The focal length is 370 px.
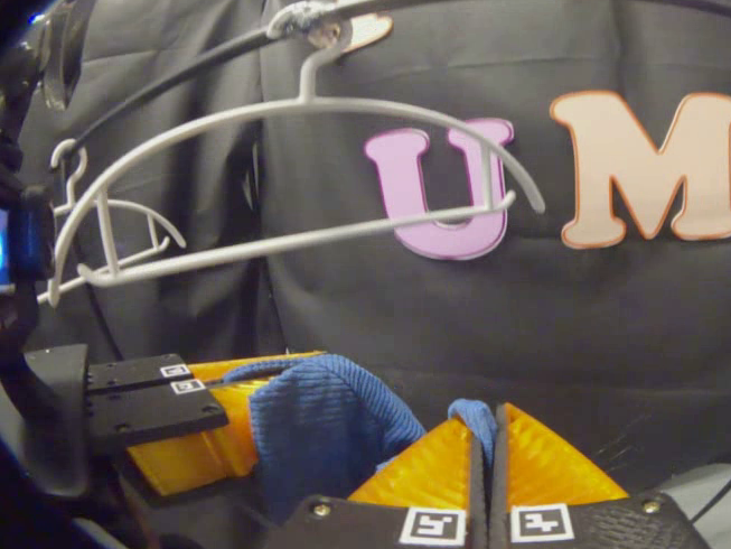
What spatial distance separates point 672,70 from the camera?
13.07 inches

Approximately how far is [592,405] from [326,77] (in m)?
1.033

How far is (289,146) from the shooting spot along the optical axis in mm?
843

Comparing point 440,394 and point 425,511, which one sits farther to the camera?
point 440,394

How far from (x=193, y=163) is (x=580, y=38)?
2.841ft

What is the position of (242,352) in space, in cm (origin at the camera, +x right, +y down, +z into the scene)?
(-33.4, 22.2, 87.9)

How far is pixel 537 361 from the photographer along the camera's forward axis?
0.650 m

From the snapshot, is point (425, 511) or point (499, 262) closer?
point (425, 511)

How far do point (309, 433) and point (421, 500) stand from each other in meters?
0.086

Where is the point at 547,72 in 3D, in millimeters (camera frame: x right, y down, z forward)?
(281, -401, 464)

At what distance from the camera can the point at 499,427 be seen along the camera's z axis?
112 millimetres

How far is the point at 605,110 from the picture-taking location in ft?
1.395

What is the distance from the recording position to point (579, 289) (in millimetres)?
566

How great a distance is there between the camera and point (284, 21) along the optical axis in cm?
18.2

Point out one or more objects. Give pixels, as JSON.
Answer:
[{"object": "hanger", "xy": [286, 244]}]

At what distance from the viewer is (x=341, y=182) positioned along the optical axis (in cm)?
78.6

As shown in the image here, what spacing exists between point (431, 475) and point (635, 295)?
0.618m
